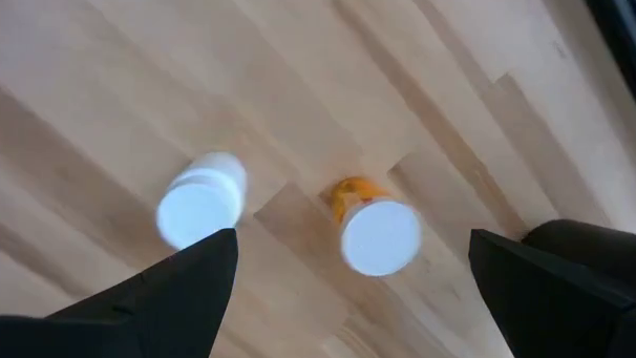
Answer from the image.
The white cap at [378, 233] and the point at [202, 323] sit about 11.7 centimeters from each other.
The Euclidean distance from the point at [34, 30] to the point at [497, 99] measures 29.9 centimeters.
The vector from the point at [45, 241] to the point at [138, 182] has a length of 7.4 centimeters.
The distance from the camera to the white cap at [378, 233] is 18.2 centimeters.
